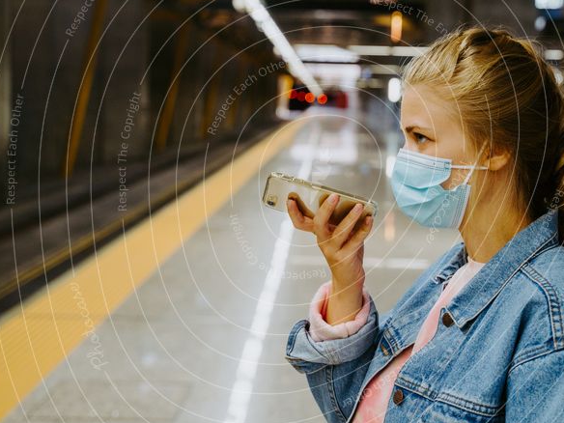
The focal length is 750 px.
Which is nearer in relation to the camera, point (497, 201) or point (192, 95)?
point (497, 201)

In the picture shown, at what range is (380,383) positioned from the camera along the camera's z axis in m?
1.33

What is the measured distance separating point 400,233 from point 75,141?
534cm

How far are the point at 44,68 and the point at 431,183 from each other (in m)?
10.5

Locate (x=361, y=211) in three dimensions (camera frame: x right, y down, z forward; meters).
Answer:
(0.15, 0.00, 1.37)

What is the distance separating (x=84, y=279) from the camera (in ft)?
17.2

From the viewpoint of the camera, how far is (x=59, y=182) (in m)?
11.0

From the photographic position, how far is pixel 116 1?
39.5ft

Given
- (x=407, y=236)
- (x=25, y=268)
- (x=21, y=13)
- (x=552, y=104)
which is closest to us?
(x=552, y=104)

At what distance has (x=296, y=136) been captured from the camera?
16.6 metres

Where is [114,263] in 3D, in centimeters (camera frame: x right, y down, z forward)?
(-120, 37, 548)

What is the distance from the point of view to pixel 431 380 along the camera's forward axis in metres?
1.16

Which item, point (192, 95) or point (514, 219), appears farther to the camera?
point (192, 95)

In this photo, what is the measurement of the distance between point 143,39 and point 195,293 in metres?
9.64

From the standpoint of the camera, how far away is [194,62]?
586 inches

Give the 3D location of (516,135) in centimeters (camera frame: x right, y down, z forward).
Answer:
(40, -13, 127)

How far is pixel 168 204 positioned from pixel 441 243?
3399 mm

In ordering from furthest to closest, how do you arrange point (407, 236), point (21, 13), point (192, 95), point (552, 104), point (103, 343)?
point (192, 95), point (21, 13), point (407, 236), point (103, 343), point (552, 104)

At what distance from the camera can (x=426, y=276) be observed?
4.63 ft

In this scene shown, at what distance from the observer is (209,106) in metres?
19.2

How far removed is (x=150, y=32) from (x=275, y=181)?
1209 cm

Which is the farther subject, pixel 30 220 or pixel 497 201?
pixel 30 220

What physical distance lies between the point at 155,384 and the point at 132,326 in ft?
2.57
